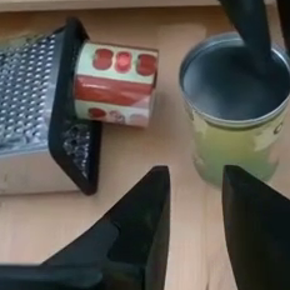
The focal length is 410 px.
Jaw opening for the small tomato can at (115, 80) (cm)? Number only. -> 6.0
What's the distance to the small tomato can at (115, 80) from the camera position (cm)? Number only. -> 29.6
